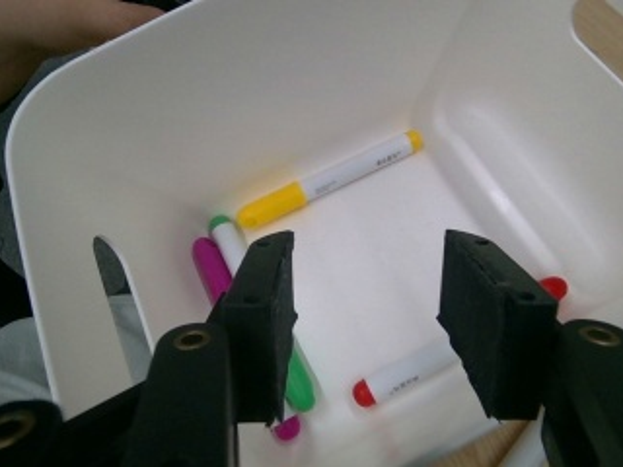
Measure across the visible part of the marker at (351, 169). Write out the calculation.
Physical size ≈ 13.2 cm
Endpoints: (238, 222), (420, 137)
Apparent size = √((420 - 238)² + (222 - 137)²) = 201 px
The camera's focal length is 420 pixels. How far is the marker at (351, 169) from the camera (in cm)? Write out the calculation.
Depth = focal length × physical size / apparent size = 420 × 13.2 / 201 = 27.6 cm
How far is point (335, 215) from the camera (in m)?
0.276
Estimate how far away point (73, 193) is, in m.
0.177
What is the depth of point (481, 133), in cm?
27.6
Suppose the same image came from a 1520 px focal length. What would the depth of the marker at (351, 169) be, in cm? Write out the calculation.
Depth = focal length × physical size / apparent size = 1520 × 13.2 / 201 = 99.8 cm
